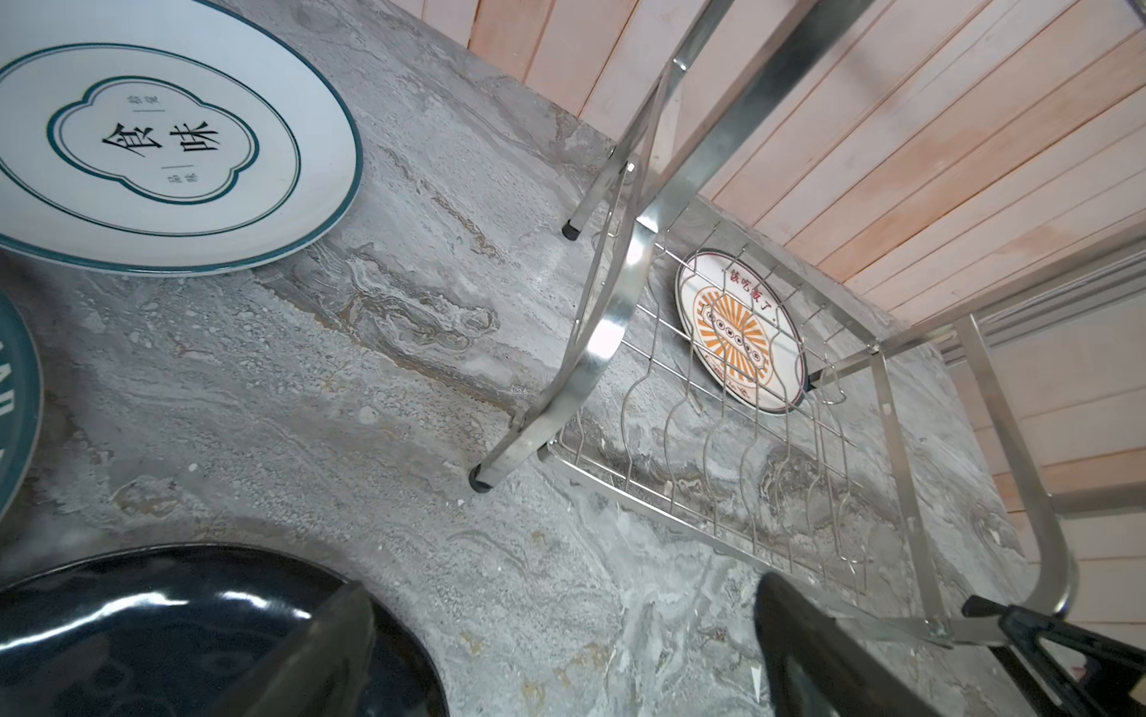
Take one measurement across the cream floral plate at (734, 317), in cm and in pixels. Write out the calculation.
Real span ≈ 18.2 cm
Edge pixels: (697, 253), (785, 411)
Span in the image = √((785 − 697)² + (411 − 253)²) = 181 px
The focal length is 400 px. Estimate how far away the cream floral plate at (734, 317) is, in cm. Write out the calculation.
Depth = focal length × real span / span in the image = 400 × 18.2 / 181 = 40.2 cm
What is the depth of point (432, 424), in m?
0.244
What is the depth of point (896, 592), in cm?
38.5
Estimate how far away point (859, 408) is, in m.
0.492
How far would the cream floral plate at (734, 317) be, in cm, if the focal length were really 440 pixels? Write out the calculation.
Depth = focal length × real span / span in the image = 440 × 18.2 / 181 = 44.2 cm
